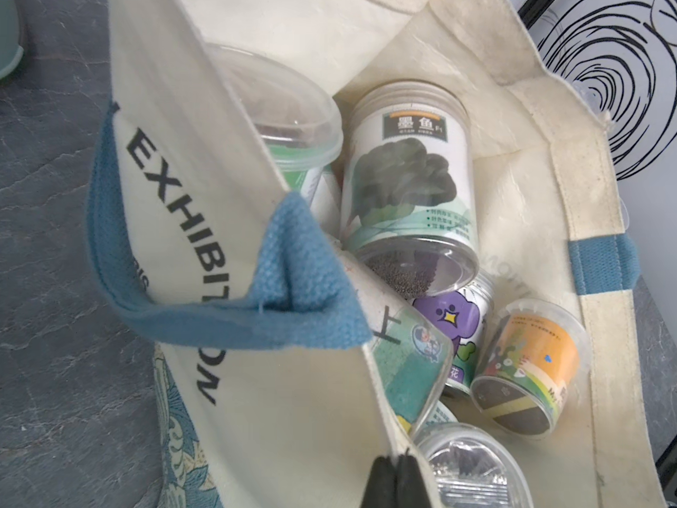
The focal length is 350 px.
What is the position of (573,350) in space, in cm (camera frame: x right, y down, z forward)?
(15.0, 5.8, 20.4)

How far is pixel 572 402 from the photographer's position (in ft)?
0.682

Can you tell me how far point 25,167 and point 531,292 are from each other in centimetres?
35.1

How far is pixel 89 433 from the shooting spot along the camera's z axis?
9.08 inches

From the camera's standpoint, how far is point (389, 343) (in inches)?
5.92

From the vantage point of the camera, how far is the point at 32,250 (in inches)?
10.11

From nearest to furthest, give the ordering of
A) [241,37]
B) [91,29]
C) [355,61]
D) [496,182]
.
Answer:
1. [241,37]
2. [355,61]
3. [496,182]
4. [91,29]

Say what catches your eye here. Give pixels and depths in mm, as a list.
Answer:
- seed jars (408, 180): 188 mm

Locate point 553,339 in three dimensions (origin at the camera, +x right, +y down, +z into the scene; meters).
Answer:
(0.136, 0.051, 0.204)

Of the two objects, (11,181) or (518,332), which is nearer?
(518,332)

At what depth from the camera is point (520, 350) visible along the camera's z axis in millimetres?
206

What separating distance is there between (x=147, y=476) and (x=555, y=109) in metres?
0.315

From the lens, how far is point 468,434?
15.5cm

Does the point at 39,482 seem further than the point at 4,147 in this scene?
No

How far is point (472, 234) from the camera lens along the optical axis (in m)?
0.190

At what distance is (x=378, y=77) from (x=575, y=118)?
11.4cm

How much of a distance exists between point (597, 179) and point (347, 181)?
15.1 cm

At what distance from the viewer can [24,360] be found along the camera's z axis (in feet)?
0.768
